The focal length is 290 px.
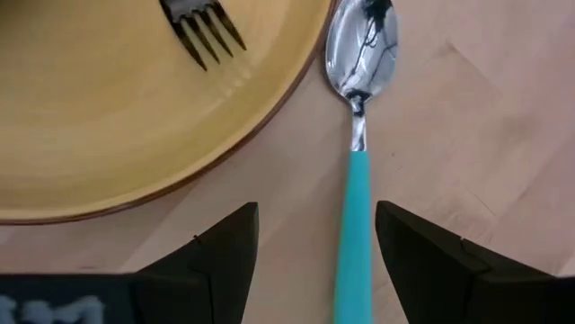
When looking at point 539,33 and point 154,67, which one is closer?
point 154,67

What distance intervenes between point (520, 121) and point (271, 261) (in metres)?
0.170

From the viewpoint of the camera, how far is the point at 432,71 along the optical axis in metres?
0.169

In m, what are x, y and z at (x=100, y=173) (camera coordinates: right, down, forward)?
(-0.082, 0.004, 0.125)

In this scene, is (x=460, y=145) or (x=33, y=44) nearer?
(x=33, y=44)

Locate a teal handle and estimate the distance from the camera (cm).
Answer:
[353, 235], 15.0 cm

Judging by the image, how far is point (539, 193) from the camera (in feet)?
0.570

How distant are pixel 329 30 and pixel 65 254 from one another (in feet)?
0.565

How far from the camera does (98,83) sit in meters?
0.139

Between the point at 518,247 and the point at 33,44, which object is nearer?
the point at 33,44

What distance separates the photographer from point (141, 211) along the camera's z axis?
14.4 cm

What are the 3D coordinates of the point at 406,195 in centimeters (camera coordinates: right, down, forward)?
(6.6, 1.8, 16.3)

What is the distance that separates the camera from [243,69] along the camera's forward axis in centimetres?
13.7

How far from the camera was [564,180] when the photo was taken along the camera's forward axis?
0.578 ft

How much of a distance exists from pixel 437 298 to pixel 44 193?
14.5 cm

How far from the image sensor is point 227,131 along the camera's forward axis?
125 millimetres

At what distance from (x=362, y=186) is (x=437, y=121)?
63 mm

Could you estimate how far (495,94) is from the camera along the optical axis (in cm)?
17.3
